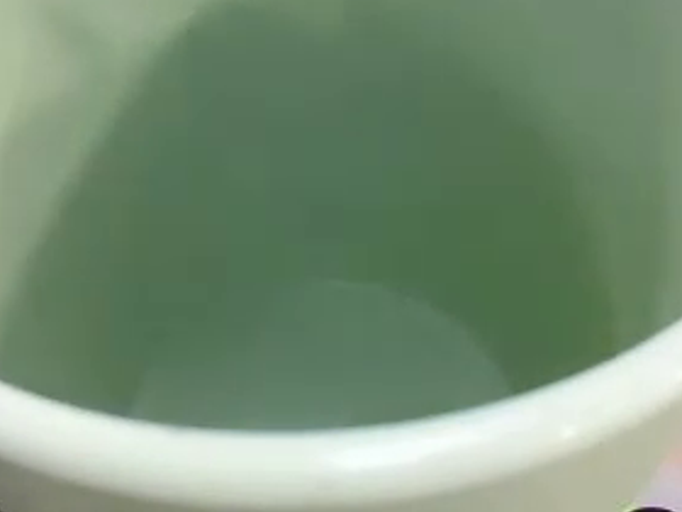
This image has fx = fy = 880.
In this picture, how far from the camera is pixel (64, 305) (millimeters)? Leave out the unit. 129
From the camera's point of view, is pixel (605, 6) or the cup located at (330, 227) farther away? cup located at (330, 227)
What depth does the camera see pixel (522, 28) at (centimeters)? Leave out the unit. 12
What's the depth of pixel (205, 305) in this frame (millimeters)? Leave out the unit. 156
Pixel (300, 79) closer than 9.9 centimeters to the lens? No
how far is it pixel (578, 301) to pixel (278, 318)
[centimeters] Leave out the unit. 6
